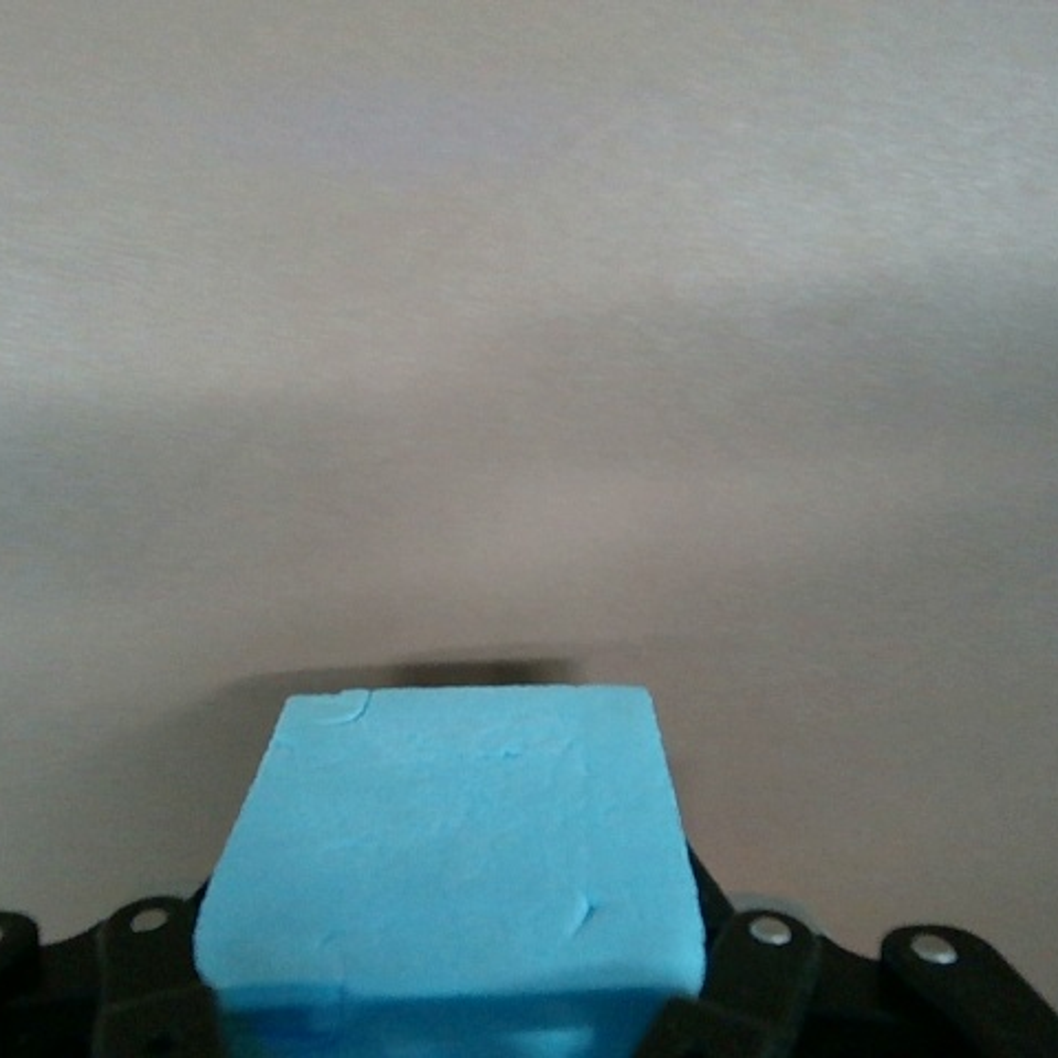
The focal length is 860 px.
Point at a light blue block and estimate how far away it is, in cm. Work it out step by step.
Pixel: (450, 876)
Edge pixels: (214, 872), (691, 872)
Span in pixels = 691 - 214 = 477 px
Real span ≈ 6.3 cm
Distance = focal length * real span / span in pixels = 860 * 6.3 / 477 = 11.4 cm
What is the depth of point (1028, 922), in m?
0.190
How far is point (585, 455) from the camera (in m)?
0.160
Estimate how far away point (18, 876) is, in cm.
17.2
